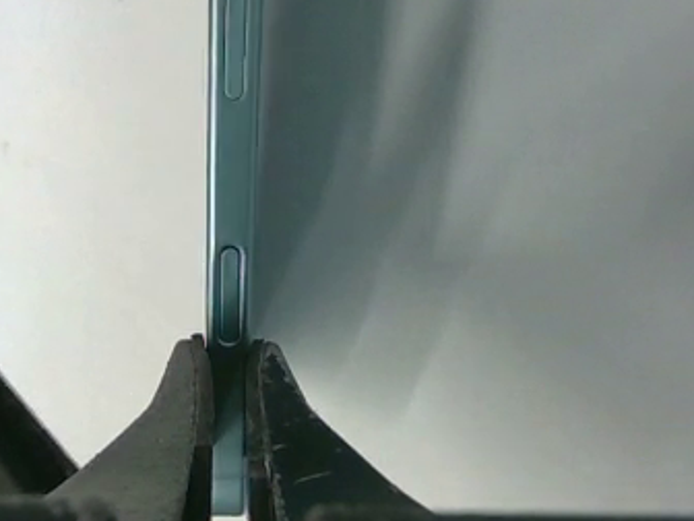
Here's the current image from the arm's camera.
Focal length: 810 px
does point (265, 414) sit closer to the lens than point (160, 11) does -> yes
Need the closer of point (292, 220) and point (554, 5) to the camera. -> Looks like point (554, 5).
How much farther from the camera is point (279, 27) than point (659, 505)? -> Point (279, 27) sits 1.3 inches further back.
Looking at this photo, what's the depth of point (482, 273)? -> It's about 6.3 inches away.
Could you work out the distance between point (160, 11) and point (554, 5)? -> Around 4.2 inches, point to point.
From point (659, 505), how far is point (292, 220)? -> Looks like 3.7 inches.
